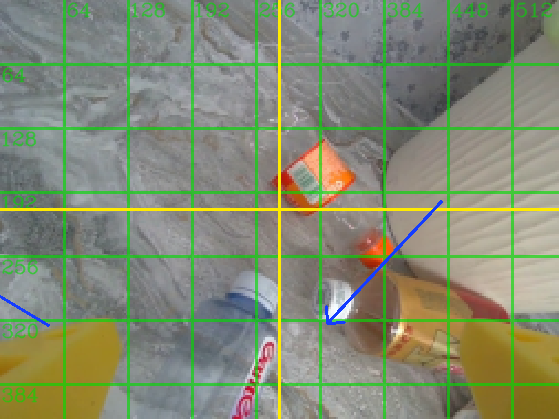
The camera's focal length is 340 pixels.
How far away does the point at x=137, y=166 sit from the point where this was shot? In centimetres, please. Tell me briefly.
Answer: About 24.9 centimetres from the camera.
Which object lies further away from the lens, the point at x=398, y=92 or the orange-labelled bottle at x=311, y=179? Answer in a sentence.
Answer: The point at x=398, y=92 is the more distant one.
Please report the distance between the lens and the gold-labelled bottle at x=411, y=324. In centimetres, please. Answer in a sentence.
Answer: It's roughly 23.7 centimetres from the lens.
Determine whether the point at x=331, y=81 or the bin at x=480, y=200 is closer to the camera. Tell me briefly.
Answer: The bin at x=480, y=200, it seems.
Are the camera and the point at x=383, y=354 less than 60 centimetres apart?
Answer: Yes.
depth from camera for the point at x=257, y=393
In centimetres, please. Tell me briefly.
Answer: Somewhere near 18.5 centimetres.
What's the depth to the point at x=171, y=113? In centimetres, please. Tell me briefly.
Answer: Somewhere near 28.1 centimetres.
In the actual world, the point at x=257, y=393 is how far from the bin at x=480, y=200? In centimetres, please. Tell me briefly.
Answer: About 21.5 centimetres, straight-line.
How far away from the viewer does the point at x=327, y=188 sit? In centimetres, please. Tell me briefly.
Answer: 26.2 centimetres.
